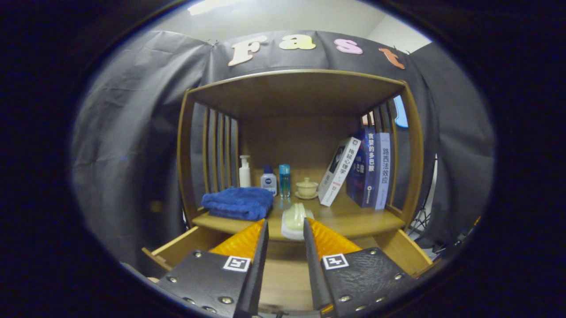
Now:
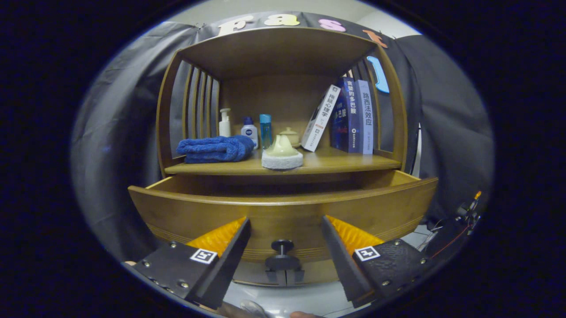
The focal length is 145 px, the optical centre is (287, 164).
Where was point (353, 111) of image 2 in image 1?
[371, 168]
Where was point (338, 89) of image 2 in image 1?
[359, 142]
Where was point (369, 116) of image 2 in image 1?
[385, 174]
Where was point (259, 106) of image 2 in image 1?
[278, 150]
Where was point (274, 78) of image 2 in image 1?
[294, 120]
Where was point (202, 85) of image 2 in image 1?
[220, 127]
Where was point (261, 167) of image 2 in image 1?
[281, 235]
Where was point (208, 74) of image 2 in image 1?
[225, 114]
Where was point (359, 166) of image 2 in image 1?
[367, 230]
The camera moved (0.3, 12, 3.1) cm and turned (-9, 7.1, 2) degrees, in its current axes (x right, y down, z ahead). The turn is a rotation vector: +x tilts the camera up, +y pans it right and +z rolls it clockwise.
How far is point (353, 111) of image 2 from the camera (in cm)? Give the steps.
In image 1: (371, 168)
Lens distortion: too large to triangulate
Depth ≈ 35.7 cm
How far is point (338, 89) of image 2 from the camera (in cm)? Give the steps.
In image 1: (359, 142)
Lens distortion: too large to triangulate
Depth ≈ 37.2 cm
